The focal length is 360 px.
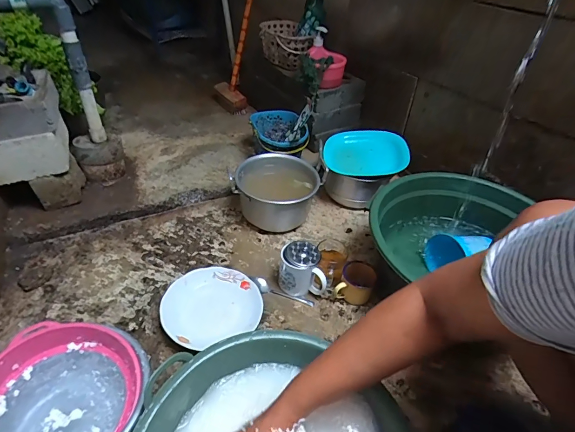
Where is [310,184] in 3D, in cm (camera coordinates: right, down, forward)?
(6.2, -8.3, 95.7)

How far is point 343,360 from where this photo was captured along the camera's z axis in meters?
0.43

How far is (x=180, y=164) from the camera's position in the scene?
1.11 meters

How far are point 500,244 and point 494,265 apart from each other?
19 millimetres

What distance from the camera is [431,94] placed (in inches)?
38.49

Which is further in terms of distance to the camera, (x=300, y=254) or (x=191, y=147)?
(x=191, y=147)

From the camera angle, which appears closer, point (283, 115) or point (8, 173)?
point (8, 173)

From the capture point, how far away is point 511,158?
85.1 cm

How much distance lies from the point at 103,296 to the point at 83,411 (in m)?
0.26

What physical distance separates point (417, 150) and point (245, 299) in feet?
2.19

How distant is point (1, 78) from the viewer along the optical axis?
79.2 cm

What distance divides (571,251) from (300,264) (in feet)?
1.77

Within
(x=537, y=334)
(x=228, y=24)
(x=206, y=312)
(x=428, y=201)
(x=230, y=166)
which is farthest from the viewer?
(x=228, y=24)

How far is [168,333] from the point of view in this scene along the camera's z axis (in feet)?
2.17

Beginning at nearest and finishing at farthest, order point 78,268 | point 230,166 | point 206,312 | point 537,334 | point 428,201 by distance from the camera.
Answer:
1. point 537,334
2. point 206,312
3. point 78,268
4. point 428,201
5. point 230,166

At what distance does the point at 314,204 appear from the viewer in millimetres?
1043

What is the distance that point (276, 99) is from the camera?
1308 mm

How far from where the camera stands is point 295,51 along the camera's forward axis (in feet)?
3.90

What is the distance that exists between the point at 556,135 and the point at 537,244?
2.192 feet

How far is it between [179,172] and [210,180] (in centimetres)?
10.0

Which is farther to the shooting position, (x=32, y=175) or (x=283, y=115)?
(x=283, y=115)

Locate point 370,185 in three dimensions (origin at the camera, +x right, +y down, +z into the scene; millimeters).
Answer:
(220, -82, 956)

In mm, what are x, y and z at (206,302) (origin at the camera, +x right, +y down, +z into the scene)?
(-166, 179, 743)
